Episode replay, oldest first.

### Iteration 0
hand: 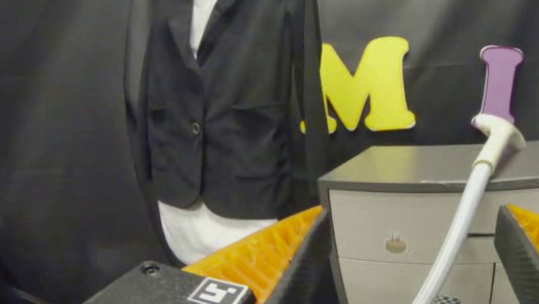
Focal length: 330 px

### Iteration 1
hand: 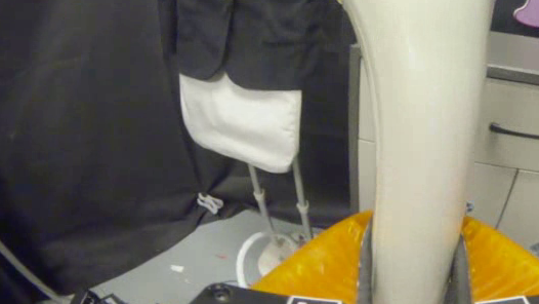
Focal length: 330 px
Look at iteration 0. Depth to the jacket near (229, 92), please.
around 634 mm

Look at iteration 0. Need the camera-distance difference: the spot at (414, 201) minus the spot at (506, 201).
around 79 mm

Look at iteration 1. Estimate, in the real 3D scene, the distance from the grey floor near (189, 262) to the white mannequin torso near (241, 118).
around 886 mm

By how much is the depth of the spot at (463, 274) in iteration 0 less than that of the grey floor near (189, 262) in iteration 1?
840 mm

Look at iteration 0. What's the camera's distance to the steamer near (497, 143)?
around 407 mm

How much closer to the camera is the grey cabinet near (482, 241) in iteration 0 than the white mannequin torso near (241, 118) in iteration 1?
302 mm

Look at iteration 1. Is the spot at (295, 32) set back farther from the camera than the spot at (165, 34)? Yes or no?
no

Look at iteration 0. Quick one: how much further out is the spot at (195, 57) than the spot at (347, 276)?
around 123 mm

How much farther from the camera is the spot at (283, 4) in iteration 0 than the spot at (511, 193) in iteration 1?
183 mm

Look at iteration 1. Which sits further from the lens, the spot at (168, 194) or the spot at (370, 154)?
the spot at (168, 194)

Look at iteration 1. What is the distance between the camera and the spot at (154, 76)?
around 1334 mm

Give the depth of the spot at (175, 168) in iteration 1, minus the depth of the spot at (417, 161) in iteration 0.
1002 mm

